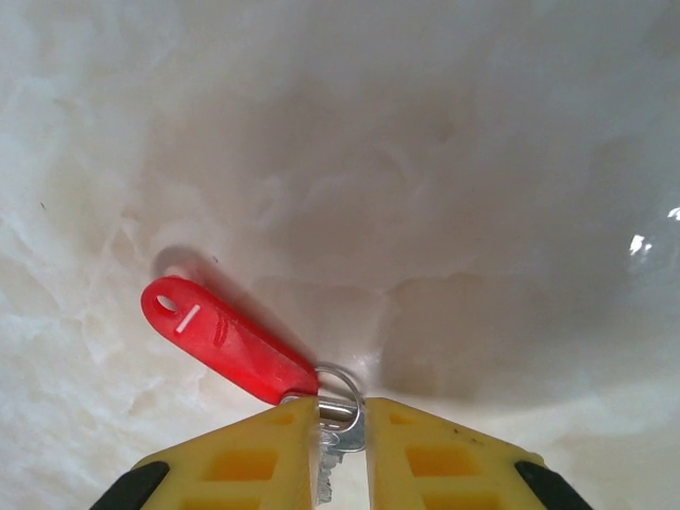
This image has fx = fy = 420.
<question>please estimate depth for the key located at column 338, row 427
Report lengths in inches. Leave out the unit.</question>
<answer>4.2</answer>
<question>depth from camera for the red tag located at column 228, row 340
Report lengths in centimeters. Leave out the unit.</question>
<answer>10.0</answer>
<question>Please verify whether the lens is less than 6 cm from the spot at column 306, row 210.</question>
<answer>no</answer>
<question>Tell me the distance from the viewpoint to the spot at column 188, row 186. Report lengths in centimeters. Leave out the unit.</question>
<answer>8.7</answer>
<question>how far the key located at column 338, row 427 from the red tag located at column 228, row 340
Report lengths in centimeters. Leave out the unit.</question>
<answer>3.6</answer>
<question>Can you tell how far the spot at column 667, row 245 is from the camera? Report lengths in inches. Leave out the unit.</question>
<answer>2.5</answer>
